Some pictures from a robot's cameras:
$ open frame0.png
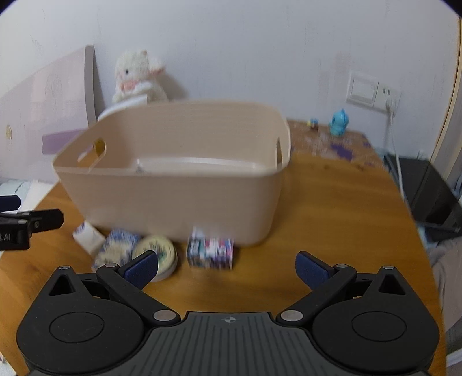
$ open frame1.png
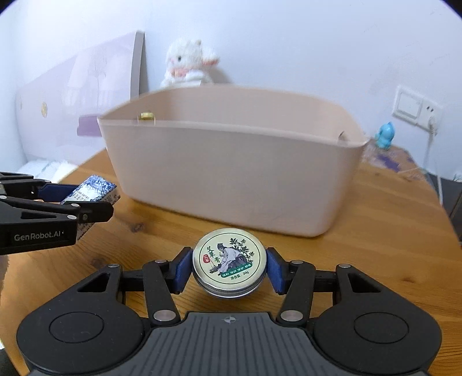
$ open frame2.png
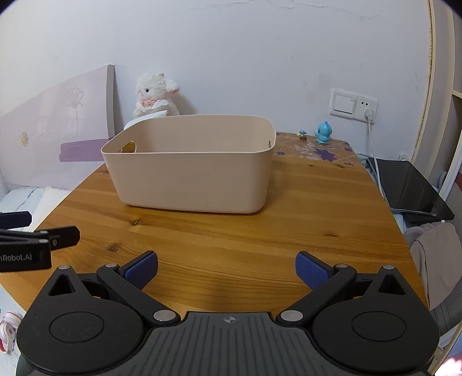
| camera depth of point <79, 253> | 28.8 centimetres |
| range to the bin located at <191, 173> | 30.1 centimetres |
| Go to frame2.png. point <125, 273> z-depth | 8.9 centimetres |
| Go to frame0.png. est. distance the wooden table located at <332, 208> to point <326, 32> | 44.8 centimetres |
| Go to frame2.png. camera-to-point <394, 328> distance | 4.1 centimetres |
